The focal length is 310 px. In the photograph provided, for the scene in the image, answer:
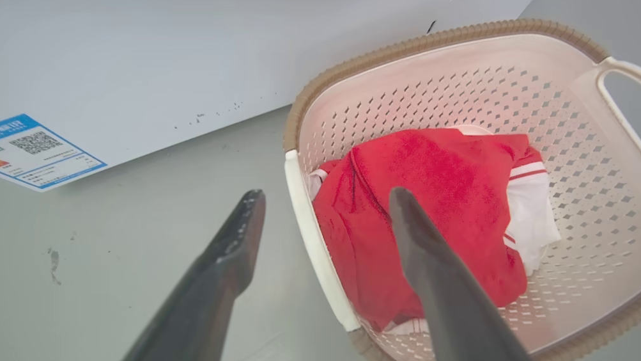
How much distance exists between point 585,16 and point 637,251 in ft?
1.505

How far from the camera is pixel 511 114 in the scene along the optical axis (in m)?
0.355

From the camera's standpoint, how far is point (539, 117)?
339mm

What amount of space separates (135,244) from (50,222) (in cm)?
11.1

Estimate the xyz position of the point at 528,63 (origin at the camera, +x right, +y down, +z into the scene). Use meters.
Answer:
(0.213, -0.120, 0.304)

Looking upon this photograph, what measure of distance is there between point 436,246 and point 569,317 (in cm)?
25.2

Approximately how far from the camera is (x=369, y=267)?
31.3cm

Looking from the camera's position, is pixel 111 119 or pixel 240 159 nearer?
pixel 111 119

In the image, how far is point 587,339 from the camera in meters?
0.197

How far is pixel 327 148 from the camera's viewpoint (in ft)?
1.076

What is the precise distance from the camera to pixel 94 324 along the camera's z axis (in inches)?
13.37

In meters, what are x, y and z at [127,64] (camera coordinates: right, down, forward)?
(-0.146, -0.088, 0.239)

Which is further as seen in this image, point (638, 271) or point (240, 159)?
point (240, 159)

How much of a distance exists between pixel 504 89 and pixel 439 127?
0.262 ft

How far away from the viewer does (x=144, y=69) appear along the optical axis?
0.250m

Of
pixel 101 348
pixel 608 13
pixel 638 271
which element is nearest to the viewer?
pixel 638 271

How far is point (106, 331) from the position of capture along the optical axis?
33.7cm

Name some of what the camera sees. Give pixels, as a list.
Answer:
- blue label (17, 150)
- white washing machine (119, 54)
